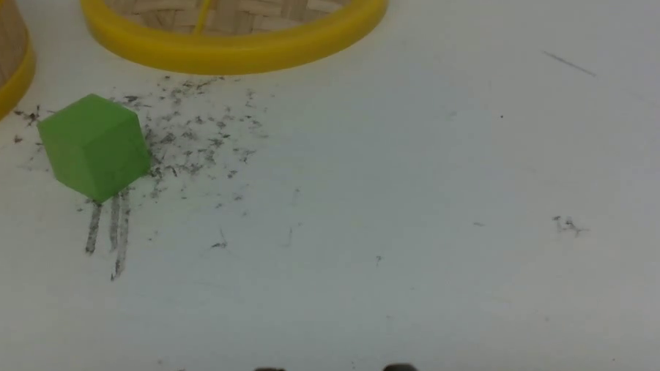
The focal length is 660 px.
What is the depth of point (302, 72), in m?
0.419
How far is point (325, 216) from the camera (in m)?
0.321
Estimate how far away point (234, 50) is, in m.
0.410
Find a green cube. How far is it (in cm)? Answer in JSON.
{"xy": [94, 147], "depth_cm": 31.6}
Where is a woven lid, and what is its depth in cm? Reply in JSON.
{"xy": [233, 13], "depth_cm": 43.0}
